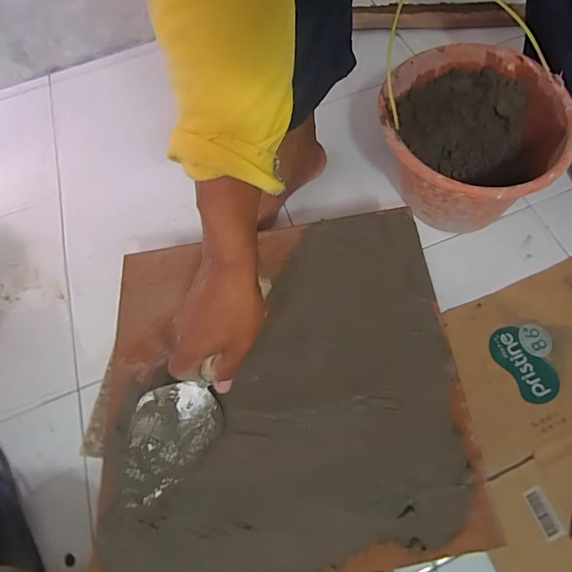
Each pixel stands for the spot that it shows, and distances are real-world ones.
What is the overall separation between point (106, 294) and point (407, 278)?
54.1 cm

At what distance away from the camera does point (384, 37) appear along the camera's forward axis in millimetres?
904

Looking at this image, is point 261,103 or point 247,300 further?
point 247,300

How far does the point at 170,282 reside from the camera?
0.587 m

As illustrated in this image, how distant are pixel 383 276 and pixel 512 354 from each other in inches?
9.81

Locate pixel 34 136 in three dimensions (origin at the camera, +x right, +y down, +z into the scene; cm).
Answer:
(-54.4, -33.5, 99.1)

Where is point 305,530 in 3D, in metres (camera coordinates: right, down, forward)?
(0.023, 0.237, 0.433)

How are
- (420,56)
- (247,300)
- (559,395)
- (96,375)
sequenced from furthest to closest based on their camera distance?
(96,375) > (420,56) > (559,395) > (247,300)

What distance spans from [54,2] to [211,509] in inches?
42.39

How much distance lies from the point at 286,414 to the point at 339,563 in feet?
0.474

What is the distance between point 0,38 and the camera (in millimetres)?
996

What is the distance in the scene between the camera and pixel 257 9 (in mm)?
283

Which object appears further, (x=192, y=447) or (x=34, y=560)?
(x=34, y=560)

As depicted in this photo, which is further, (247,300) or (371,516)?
(371,516)

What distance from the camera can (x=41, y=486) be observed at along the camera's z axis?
66.7 cm

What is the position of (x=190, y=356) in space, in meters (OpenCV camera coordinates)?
(-0.081, 0.060, 0.396)

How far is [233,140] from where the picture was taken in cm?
31.1

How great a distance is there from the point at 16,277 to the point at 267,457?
0.624 m

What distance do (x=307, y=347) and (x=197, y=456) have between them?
16.1 cm

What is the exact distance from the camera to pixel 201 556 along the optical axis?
0.450 m

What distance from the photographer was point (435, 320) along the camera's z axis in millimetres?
487

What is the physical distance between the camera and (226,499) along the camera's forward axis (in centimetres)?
46.4

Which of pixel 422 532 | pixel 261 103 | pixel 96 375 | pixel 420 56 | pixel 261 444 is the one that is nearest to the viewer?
pixel 261 103
